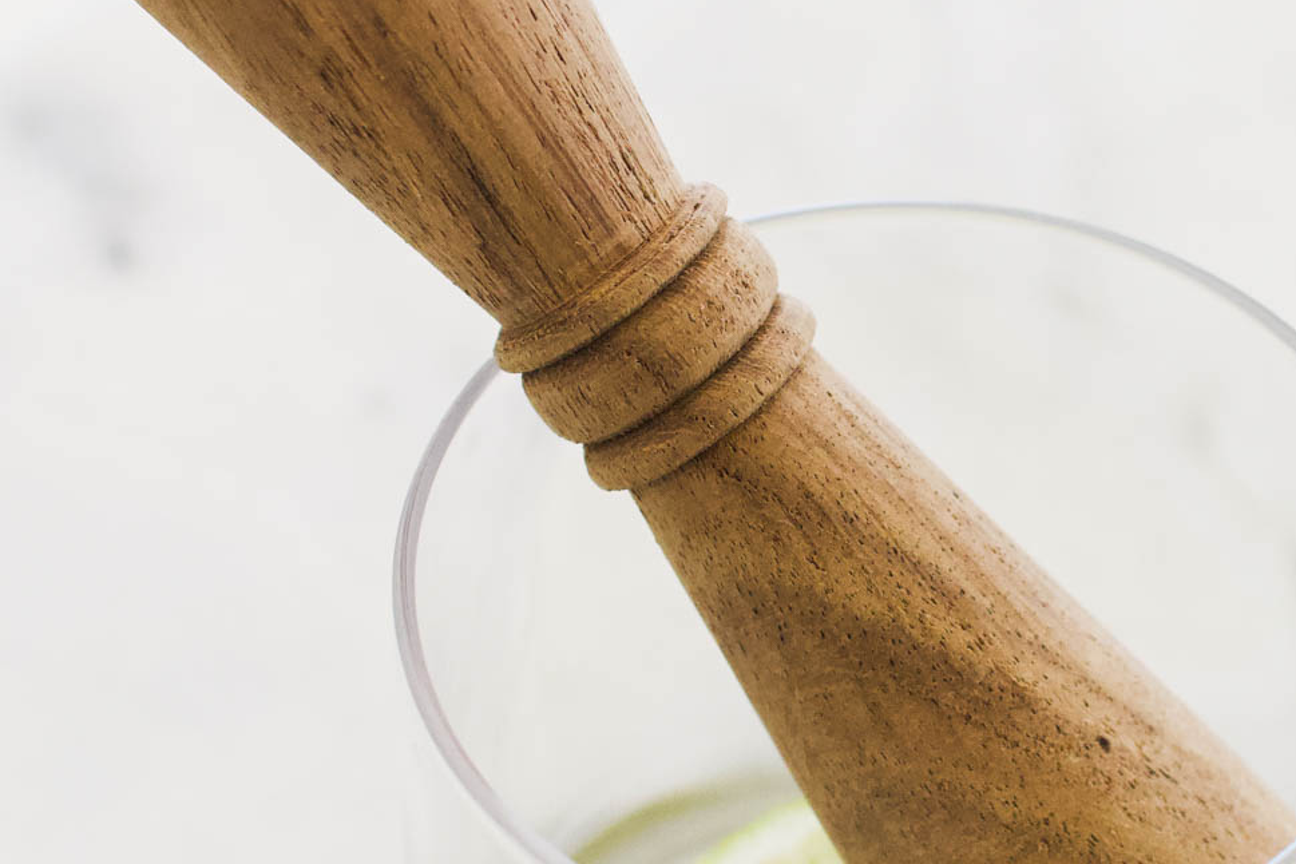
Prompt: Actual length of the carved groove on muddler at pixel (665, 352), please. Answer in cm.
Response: 2.1

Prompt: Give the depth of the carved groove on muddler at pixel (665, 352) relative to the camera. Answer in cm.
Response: 29.6

